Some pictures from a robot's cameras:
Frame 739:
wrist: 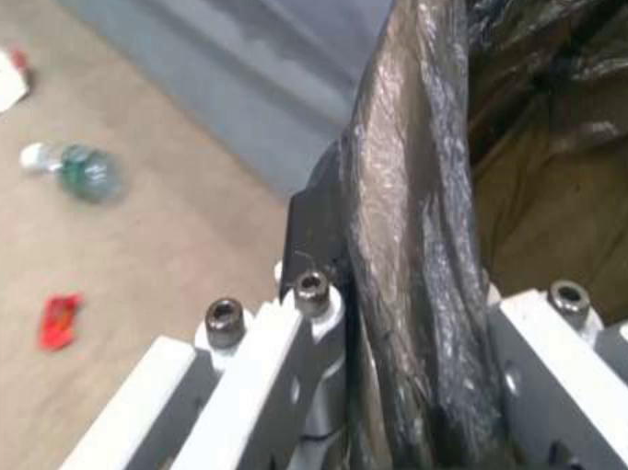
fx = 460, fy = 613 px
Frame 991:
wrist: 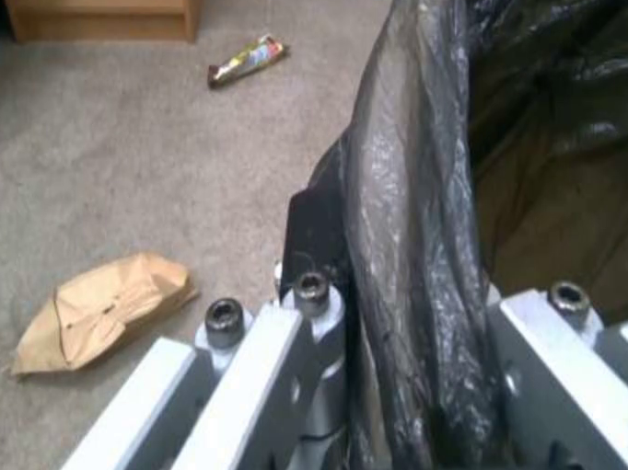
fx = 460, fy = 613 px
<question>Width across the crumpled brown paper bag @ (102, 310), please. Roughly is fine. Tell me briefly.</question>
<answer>It's about 0.09 m across.</answer>
